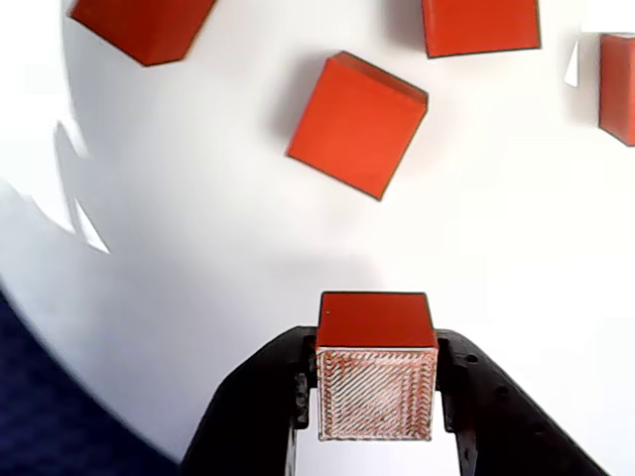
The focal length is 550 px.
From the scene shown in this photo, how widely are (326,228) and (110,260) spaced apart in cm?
6.4

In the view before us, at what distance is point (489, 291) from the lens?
12.8 centimetres

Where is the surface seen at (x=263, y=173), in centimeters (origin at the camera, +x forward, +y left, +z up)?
(12.6, 2.2, 1.5)

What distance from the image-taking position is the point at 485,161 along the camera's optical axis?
0.119 meters

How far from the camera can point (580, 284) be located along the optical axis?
12.5 cm

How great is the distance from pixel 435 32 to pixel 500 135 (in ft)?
0.104

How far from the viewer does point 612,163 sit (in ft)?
0.377

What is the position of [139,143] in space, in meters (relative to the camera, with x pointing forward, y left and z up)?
(0.127, 0.056, 0.023)

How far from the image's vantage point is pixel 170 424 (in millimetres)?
154

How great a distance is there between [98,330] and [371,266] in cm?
8.7

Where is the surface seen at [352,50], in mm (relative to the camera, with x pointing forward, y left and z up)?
(114, 1, 41)

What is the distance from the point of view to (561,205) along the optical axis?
0.120m

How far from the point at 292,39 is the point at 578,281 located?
0.089 metres

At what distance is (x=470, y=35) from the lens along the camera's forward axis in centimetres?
9.5

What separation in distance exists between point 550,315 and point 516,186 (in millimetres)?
34

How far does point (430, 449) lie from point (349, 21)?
4.52 inches

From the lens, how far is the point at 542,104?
113mm

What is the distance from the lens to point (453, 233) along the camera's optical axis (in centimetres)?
12.5
